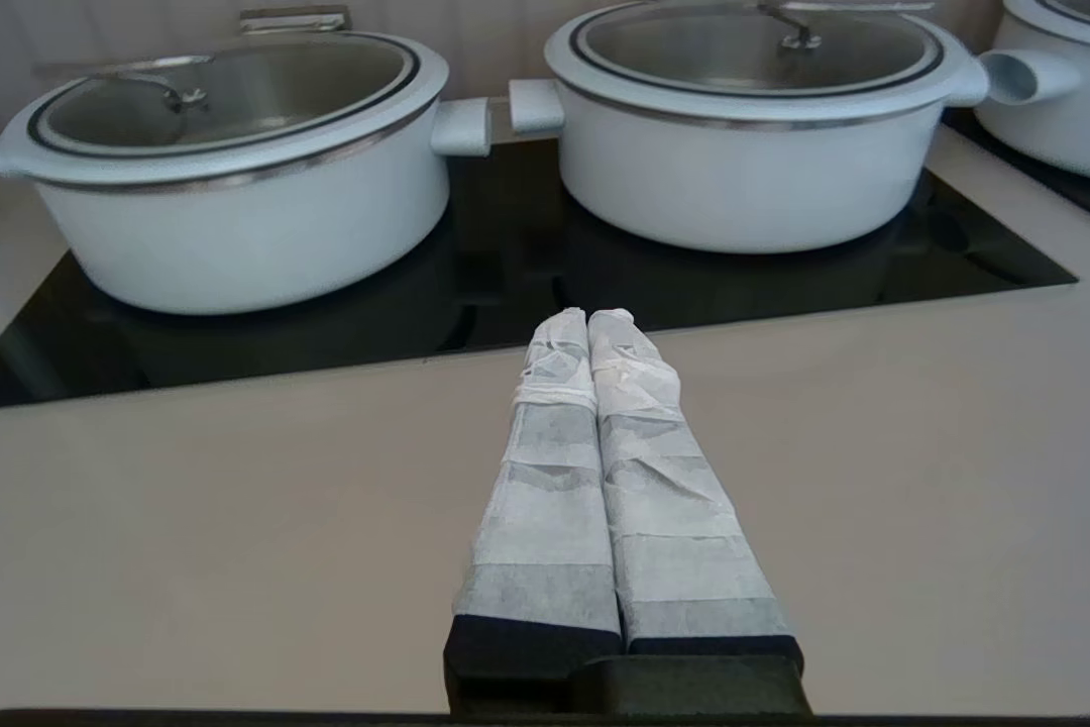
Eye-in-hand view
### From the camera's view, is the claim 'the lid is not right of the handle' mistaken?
yes

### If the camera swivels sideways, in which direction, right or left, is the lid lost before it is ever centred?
left

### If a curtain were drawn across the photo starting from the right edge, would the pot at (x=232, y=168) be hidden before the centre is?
no

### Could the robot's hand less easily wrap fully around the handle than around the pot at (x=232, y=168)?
no

